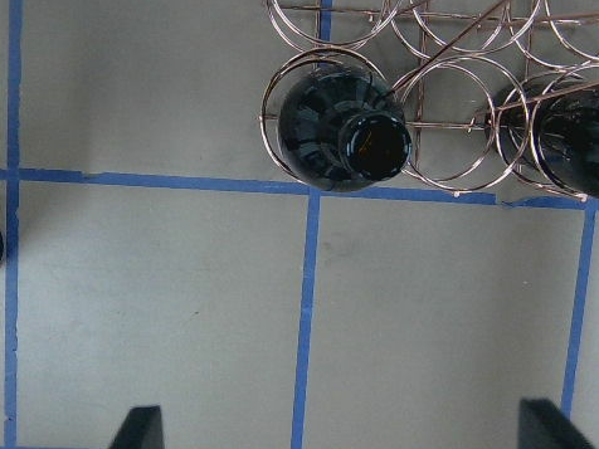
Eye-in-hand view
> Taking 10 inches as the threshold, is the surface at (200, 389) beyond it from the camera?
Yes
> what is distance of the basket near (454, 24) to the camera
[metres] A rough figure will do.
0.46 metres
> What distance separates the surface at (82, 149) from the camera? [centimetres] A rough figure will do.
46 centimetres
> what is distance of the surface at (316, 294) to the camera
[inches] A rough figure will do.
19 inches
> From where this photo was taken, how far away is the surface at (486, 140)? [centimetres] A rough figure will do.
48 centimetres
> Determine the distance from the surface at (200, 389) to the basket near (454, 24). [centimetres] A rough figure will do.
37 centimetres
